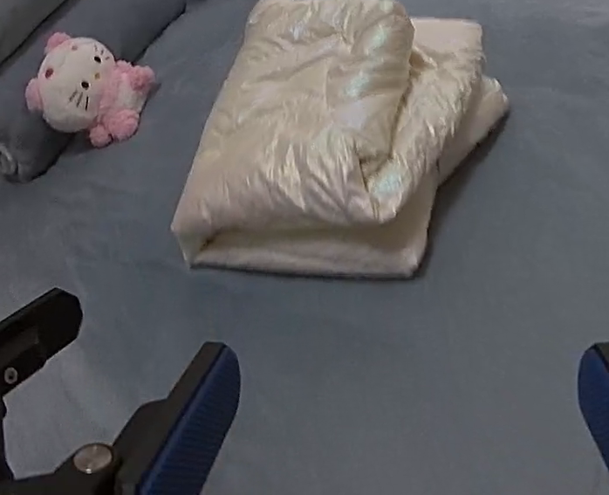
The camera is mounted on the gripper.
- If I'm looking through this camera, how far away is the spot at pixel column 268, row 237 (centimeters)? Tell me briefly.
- 51.2 cm, roughly.
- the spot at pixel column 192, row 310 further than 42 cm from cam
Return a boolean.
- true
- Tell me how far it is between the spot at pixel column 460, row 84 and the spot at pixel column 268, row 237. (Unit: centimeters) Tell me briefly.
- roughly 23.3 cm
